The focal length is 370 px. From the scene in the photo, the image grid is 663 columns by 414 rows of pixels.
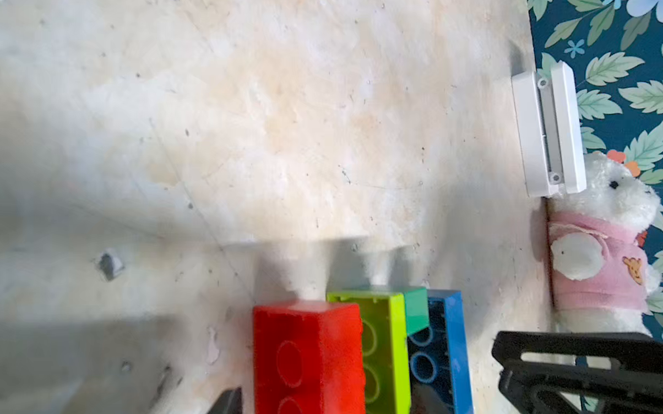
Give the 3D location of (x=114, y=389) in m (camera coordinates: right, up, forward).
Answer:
(-0.055, -0.043, 0.094)

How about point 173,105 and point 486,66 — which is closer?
point 173,105

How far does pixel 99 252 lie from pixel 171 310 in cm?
2.5

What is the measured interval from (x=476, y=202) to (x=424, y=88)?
108mm

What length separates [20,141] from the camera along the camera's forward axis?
0.084 m

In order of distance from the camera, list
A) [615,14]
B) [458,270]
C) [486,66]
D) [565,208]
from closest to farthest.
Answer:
[458,270] → [486,66] → [565,208] → [615,14]

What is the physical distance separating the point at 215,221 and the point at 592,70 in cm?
71.9

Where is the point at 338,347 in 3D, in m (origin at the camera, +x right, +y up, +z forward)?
(0.002, -0.040, 0.114)

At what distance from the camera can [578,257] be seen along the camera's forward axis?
43.1 cm

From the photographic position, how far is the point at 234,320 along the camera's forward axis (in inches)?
4.81

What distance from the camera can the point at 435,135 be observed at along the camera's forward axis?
0.848ft

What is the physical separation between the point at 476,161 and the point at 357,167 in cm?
17.9

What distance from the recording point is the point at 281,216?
142 mm

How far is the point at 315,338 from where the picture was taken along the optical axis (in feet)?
0.361

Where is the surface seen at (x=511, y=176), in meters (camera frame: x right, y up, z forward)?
(0.201, 0.032, 0.410)

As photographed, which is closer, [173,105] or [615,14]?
[173,105]

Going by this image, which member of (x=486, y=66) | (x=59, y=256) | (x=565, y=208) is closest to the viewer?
(x=59, y=256)

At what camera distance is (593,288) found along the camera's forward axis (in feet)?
1.460

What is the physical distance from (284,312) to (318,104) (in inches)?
3.46

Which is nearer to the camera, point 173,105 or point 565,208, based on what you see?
point 173,105

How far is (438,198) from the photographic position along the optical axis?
0.251 m

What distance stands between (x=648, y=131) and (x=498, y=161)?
0.387 metres

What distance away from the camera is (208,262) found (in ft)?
0.384
